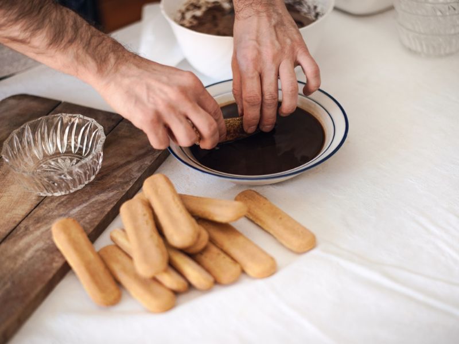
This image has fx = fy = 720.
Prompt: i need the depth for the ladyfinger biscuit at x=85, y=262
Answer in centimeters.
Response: Its depth is about 72.3 cm.

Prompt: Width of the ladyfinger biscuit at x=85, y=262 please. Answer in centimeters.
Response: Around 2.8 cm across.

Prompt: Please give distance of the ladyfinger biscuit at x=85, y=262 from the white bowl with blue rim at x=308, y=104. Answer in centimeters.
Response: Approximately 34.1 cm.

